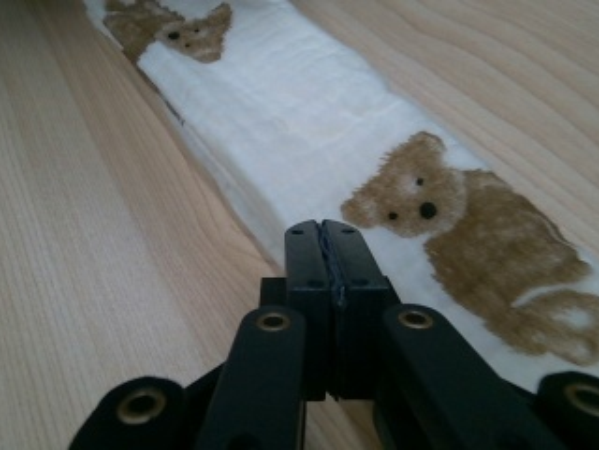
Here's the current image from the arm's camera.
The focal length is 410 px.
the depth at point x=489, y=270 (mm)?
I'd say 98 millimetres.

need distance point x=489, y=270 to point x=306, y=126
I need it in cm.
Estimated: 8.4 centimetres.

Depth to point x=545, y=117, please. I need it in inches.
6.0 inches.

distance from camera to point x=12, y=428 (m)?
Depth: 0.116 metres.

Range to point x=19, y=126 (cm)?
Looks like 17.6 centimetres.

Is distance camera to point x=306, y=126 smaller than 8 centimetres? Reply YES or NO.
NO

